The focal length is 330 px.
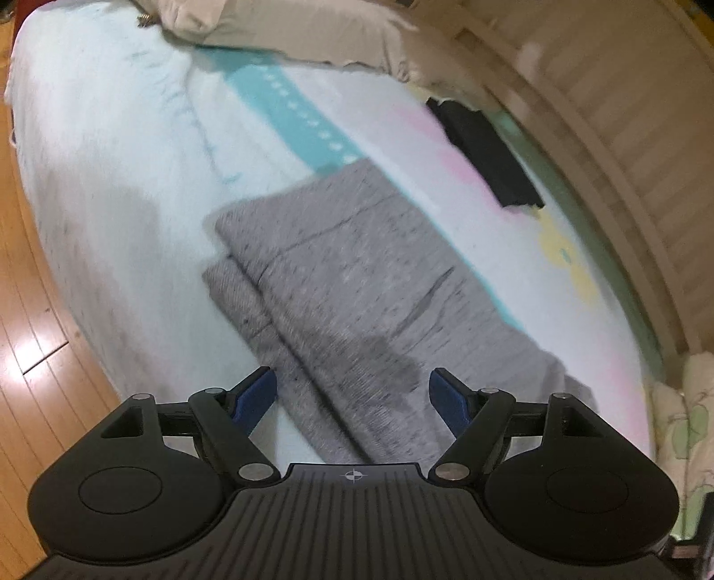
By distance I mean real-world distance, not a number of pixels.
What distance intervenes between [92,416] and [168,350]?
353 mm

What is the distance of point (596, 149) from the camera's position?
0.949m

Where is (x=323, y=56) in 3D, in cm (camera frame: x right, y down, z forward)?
(-4.3, -40.9, 45.4)

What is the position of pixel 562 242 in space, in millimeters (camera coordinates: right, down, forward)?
(530, -144, 703)

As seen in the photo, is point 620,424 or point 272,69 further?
point 620,424

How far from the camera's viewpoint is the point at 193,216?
7.72 inches

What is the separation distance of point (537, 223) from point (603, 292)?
0.371 metres

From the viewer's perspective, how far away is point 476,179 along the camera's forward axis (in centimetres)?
54.3

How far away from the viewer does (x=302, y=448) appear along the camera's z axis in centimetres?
16.6

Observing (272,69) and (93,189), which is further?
(272,69)

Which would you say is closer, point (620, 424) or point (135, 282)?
point (135, 282)

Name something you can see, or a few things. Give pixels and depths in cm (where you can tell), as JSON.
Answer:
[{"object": "dark garment", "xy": [486, 156], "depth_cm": 56.8}, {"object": "grey pants", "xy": [357, 285]}, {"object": "wood floor", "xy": [40, 312]}, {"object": "bed", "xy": [111, 178], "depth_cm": 17.3}]

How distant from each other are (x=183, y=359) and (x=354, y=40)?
24.49 inches

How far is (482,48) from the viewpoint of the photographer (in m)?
1.054

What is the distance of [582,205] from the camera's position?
108.4cm

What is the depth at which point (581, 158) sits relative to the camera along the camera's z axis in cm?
100.9

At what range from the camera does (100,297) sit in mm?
141

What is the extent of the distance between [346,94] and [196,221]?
36.7cm
